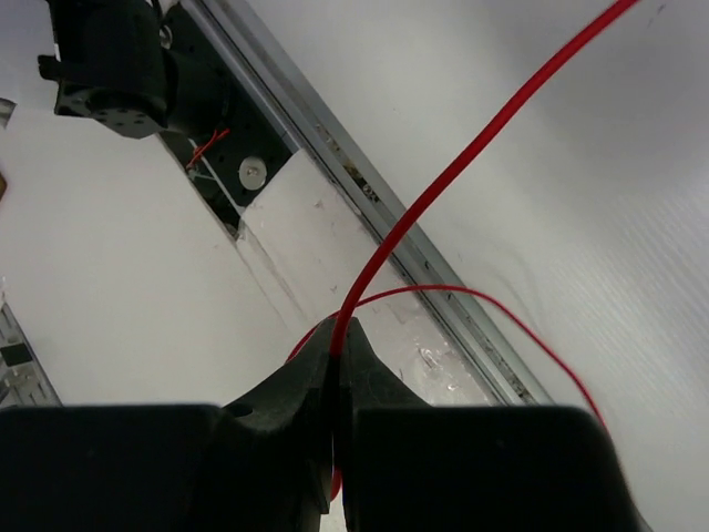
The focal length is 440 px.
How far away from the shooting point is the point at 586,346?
27.7cm

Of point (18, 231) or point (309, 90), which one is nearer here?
point (309, 90)

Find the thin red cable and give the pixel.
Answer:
(443, 177)

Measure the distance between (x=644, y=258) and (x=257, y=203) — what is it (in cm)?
29.1

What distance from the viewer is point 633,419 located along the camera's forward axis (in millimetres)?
269

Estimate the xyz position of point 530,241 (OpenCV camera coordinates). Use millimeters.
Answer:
(114, -18, 286)

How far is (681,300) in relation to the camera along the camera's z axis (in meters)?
0.251

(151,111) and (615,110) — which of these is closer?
(615,110)

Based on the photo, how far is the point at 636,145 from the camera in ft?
0.832

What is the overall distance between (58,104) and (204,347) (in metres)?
0.248

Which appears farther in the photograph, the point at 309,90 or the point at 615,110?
the point at 309,90

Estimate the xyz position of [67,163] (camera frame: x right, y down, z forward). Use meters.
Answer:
(-0.346, -0.126, 0.518)

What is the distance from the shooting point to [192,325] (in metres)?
0.445

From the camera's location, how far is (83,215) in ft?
1.684

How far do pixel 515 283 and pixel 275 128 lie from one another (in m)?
0.229

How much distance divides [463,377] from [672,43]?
0.238m

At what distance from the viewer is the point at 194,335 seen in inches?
17.51

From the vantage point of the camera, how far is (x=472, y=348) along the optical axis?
0.311 meters
